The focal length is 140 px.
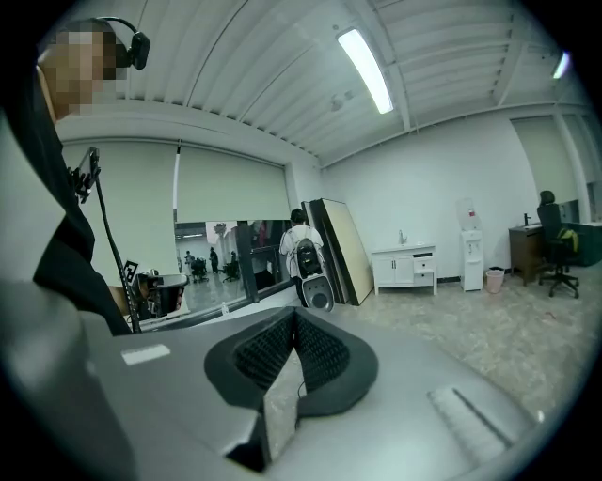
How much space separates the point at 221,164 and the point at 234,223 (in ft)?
2.836

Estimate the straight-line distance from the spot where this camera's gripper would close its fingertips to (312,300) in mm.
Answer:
1601

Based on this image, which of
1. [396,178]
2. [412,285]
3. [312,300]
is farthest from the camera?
[396,178]

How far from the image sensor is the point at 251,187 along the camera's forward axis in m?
2.088

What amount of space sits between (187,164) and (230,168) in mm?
609

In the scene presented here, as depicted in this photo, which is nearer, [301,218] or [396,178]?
[301,218]

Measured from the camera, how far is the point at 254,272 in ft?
6.758

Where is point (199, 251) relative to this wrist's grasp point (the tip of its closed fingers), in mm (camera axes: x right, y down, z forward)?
(-1191, 111, 1443)

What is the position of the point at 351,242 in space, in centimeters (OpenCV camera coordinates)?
(97.8, 8.9, 249.1)

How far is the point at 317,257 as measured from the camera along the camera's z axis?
165.8cm

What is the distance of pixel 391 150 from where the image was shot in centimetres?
221.0

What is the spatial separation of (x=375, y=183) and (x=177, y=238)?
3333 mm

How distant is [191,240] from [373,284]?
3.124m

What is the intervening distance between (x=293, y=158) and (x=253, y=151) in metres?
0.825

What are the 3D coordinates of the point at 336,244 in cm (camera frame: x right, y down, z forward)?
(62.5, 10.9, 224.4)

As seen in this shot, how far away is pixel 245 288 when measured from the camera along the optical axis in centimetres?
194.2

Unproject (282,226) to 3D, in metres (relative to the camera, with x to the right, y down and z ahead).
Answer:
(-0.268, -0.201, 2.552)

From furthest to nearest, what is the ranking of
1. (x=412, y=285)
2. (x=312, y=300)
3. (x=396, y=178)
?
1. (x=396, y=178)
2. (x=412, y=285)
3. (x=312, y=300)

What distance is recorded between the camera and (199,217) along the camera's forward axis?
1.527 meters

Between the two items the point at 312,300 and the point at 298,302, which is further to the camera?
the point at 298,302

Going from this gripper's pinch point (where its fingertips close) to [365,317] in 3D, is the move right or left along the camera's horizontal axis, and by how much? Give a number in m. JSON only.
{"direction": "right", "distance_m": 0.928}

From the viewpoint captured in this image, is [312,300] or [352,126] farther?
[352,126]

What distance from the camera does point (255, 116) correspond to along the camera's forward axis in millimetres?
1611

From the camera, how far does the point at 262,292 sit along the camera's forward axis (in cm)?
209.7

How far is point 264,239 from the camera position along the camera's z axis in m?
2.265

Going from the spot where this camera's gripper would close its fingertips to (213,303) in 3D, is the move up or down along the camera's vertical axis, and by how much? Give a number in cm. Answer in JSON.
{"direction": "down", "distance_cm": 78.8}

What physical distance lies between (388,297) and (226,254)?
8.499 feet
